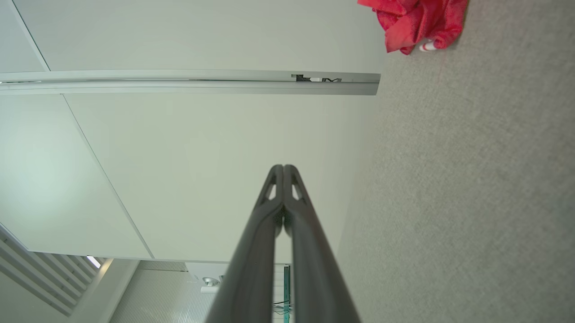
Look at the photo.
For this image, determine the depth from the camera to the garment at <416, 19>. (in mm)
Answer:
176
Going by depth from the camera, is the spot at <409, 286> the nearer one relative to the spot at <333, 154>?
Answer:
yep
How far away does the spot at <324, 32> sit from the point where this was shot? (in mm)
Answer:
570
